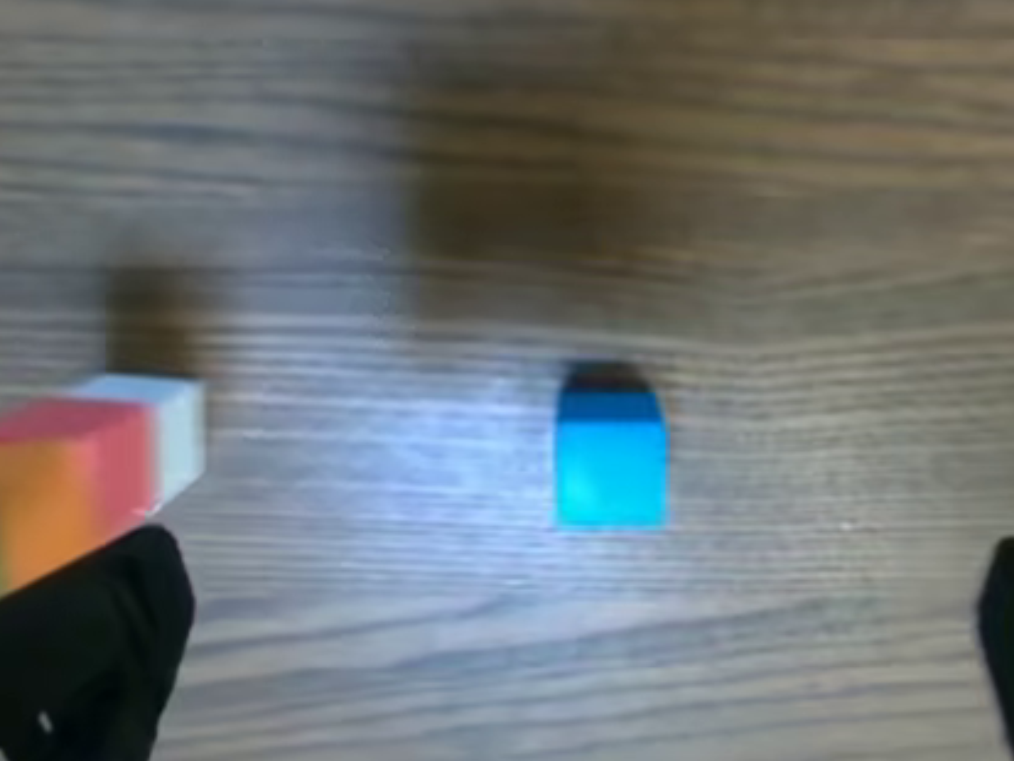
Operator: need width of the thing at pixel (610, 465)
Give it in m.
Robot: ~0.025 m
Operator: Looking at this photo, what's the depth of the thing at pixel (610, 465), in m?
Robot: ~0.186 m
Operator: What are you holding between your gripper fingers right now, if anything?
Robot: nothing
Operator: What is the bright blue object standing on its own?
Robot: a small block
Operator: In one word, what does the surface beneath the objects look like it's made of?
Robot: wood
